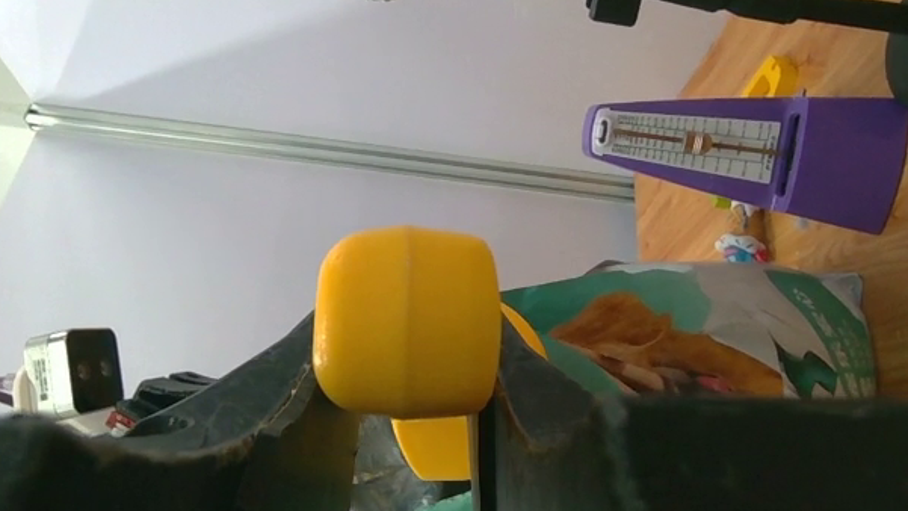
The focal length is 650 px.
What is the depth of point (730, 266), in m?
0.381
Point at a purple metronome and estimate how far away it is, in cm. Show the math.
Pixel: (798, 156)
Edges: (610, 104), (901, 170)
Size in pixels = √((901 - 610)² + (170 - 104)²) = 298 px
Real size ≈ 19.3 cm
Depth = focal length × real size / size in pixels = 650 × 19.3 / 298 = 42.1 cm
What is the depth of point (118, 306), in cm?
89.9
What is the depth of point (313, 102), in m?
0.936
